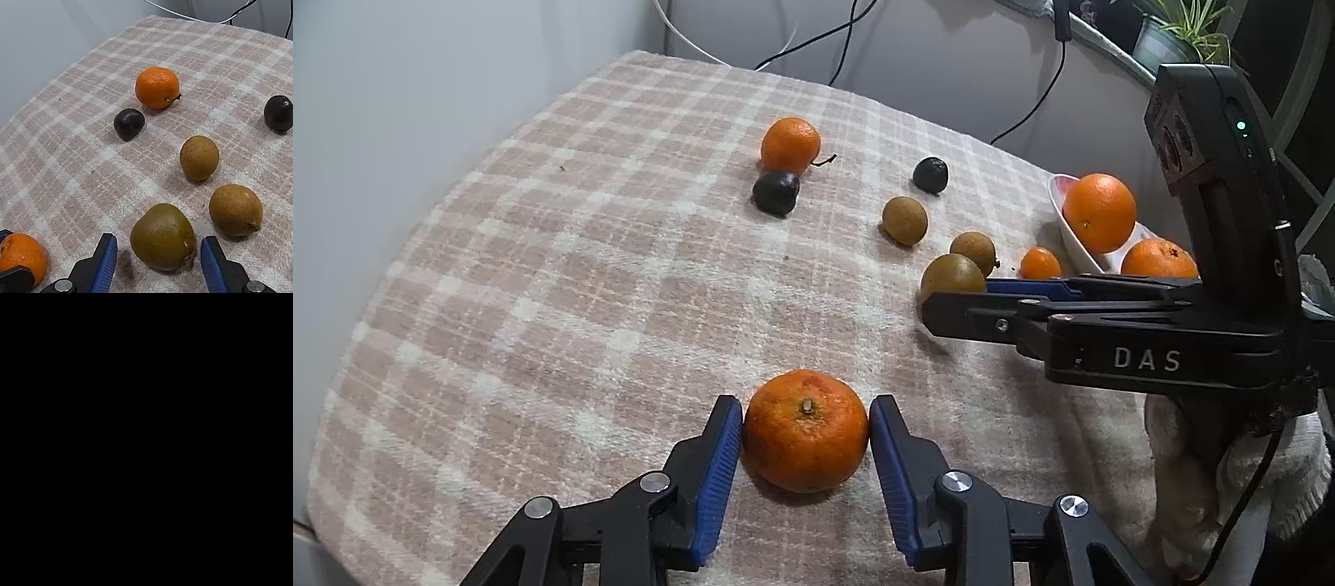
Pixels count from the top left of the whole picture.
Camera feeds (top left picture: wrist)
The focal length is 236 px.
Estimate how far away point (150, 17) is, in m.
0.336
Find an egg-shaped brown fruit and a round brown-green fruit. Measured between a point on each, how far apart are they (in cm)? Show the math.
Egg-shaped brown fruit: pixel (236, 209), depth: about 11.0 cm
Round brown-green fruit: pixel (162, 236), depth: about 10.9 cm
Gap in the image plane: about 3.8 cm
Depth gap = 11.0 - 10.9 = 0.1 cm
Total distance = sqrt(gap in the image plane^2 + depth gap^2) = sqrt(3.8^2 + 0.1^2) = 3.8 cm
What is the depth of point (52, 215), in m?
0.168
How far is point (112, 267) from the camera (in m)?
0.112
